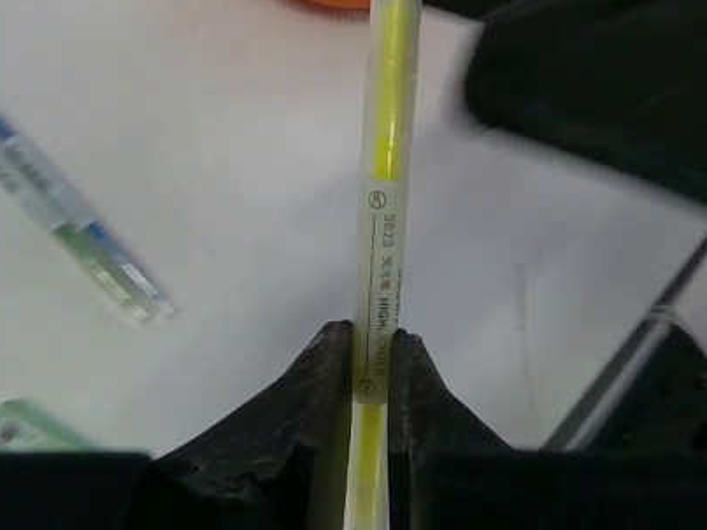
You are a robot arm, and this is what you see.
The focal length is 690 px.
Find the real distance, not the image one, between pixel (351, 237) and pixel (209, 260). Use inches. 3.0
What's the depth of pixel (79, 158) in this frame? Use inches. 12.4
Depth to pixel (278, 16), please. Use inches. 15.1
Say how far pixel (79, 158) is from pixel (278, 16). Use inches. 5.4
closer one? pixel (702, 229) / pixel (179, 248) pixel (179, 248)
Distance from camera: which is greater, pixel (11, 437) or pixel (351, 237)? pixel (351, 237)
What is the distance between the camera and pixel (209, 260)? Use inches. 12.9
